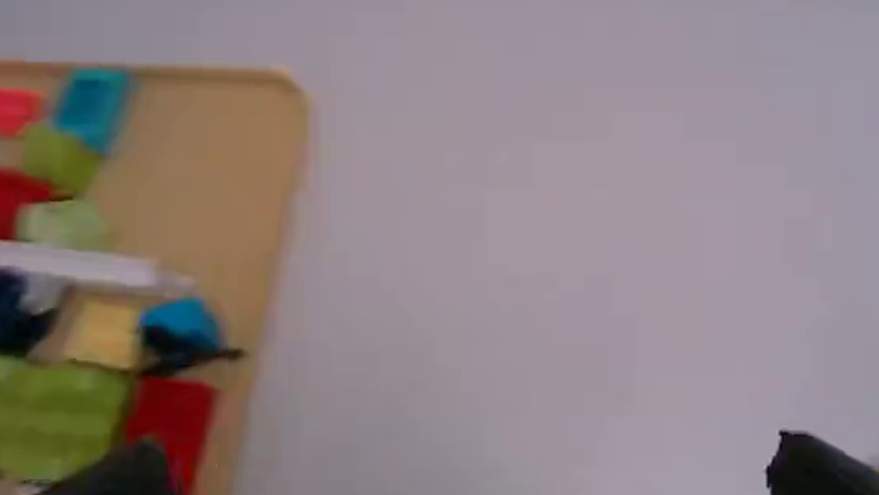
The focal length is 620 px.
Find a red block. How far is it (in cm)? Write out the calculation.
Position in the image: (168, 429)
Edge pixels: (125, 428), (206, 448)
Size in pixels = √((206 - 125)² + (448 - 428)²) = 83 px
Physical size ≈ 4.0 cm
Distance = focal length × physical size / size in pixels = 620 × 4.0 / 83 = 29.9 cm
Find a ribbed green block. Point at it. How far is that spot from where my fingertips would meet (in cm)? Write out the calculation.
Where the fingertips would meet: pixel (473, 470), depth ≈ 9.5 cm
Ribbed green block: pixel (37, 416), depth ≈ 31.2 cm
Ahead = object depth - fingertip depth = 31.2 - 9.5 = 21.7 cm
Right of the fingertips ≈ -22.1 cm
Down from the fingertips ≈ 5.2 cm
Total distance = √(ahead² + right² + down²) = √(21.7² + (-22.1)² + 5.2²) = 31.4 cm
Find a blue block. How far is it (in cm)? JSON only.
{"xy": [92, 103], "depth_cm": 39.3}
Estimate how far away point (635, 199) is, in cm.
37.7
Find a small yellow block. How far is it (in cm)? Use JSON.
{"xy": [105, 332], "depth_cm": 33.3}
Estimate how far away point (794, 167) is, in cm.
38.2
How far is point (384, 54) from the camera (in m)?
0.427
